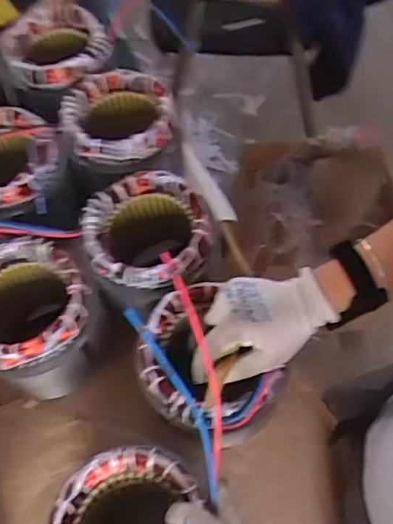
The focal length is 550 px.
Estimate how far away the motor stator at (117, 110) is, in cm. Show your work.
Endpoints: (59, 117), (173, 117)
Actual span ≈ 14.7 cm
Span in the image = 173 - 59 = 114 px
Depth = focal length · actual span / span in the image = 550 · 14.7 / 114 = 70.9 cm
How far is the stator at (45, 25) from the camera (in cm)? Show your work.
Endpoints: (0, 45), (113, 46)
Actual span ≈ 16.2 cm
Span in the image = √((113 - 0)² + (46 - 45)²) = 113 px
Depth = focal length · actual span / span in the image = 550 · 16.2 / 113 = 78.8 cm
